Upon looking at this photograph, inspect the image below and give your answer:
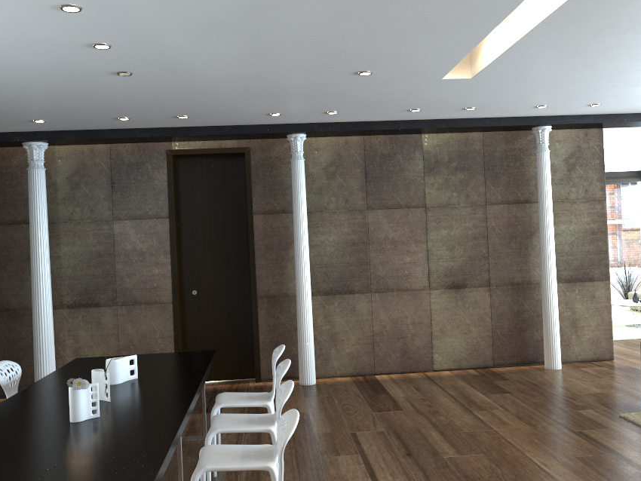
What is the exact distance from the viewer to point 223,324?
321 inches

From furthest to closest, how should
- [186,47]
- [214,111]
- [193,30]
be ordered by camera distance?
[214,111] > [186,47] > [193,30]

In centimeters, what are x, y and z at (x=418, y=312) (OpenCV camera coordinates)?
(120, 87, 812)

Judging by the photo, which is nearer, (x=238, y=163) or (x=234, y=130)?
(x=234, y=130)

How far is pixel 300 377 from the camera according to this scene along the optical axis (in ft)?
25.4

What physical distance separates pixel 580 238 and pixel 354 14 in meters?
5.37

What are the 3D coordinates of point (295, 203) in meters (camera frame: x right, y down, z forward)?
(-0.29, -0.43, 7.73)

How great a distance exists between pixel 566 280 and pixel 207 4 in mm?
6091

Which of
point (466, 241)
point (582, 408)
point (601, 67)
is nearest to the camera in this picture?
point (601, 67)

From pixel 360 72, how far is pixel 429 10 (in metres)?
1.43

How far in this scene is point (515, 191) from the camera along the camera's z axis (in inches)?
324

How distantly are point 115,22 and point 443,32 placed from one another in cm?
211

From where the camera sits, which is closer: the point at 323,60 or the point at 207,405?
the point at 323,60

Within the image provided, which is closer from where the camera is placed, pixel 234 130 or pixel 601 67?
pixel 601 67

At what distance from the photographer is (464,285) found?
26.8 feet

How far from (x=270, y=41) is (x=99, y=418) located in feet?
8.57

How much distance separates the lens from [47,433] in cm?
335

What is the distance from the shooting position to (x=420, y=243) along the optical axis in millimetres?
8129

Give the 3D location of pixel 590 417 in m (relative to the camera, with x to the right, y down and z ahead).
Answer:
(2.35, 1.54, 5.83)

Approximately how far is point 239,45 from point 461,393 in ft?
14.0

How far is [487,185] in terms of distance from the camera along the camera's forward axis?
8.20 meters

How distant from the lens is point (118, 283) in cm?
784

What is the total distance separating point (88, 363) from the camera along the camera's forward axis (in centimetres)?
546
